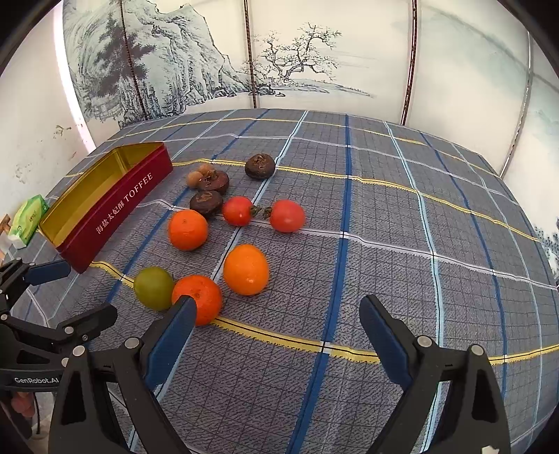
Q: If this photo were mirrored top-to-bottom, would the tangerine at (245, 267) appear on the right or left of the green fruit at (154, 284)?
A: right
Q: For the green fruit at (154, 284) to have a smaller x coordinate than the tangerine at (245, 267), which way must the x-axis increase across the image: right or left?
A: right
